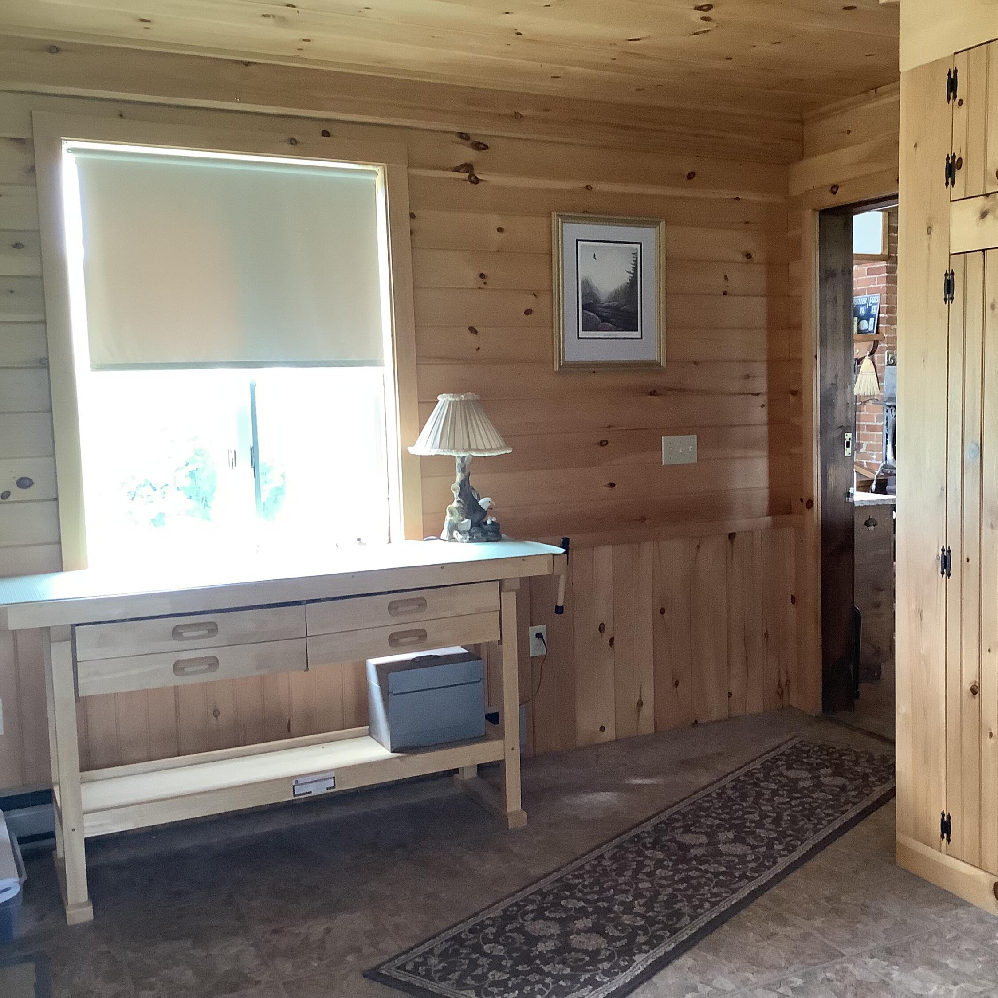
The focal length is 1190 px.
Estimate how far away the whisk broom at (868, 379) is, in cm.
827.0
